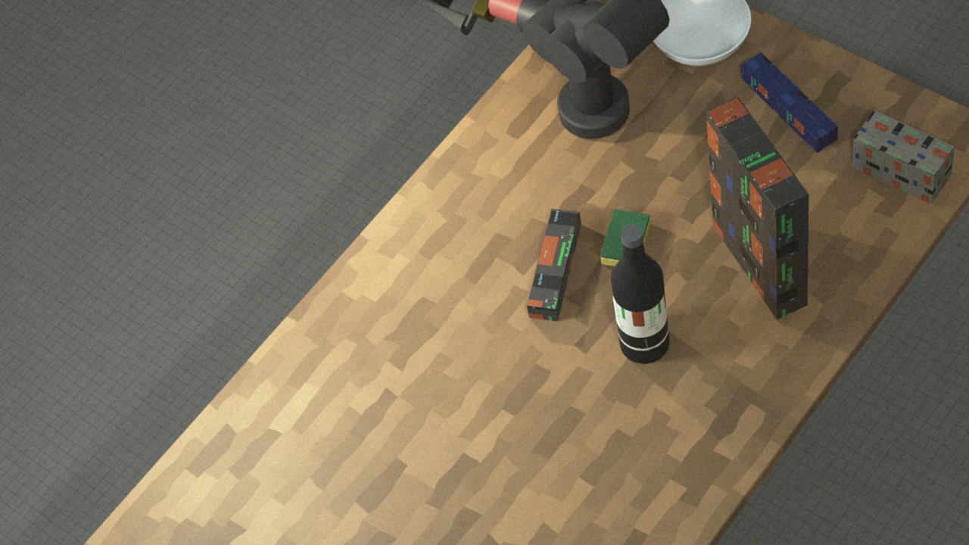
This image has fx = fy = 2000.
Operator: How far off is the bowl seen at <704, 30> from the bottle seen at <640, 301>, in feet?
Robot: 2.2
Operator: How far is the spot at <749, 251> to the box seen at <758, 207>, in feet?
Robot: 0.5
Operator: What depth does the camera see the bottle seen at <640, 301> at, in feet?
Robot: 9.5
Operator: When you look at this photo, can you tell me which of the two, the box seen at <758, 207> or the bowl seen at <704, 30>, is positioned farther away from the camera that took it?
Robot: bowl
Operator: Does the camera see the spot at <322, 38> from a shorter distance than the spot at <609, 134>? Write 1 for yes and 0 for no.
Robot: 0
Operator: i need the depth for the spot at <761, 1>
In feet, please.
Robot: 14.0
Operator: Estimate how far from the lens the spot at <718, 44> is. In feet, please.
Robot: 11.0
